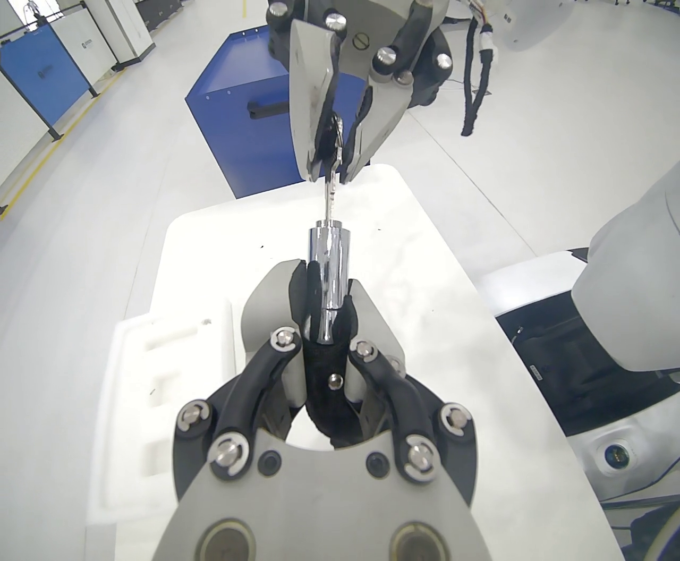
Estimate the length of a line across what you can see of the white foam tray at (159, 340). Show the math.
Actual size ≈ 28.9 cm
Edge pixels: (142, 518), (181, 312)
Size in pixels = √((181 − 142)² + (518 − 312)²) = 210 px
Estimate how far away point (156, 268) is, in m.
1.439
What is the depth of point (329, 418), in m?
0.104
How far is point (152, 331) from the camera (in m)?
0.434
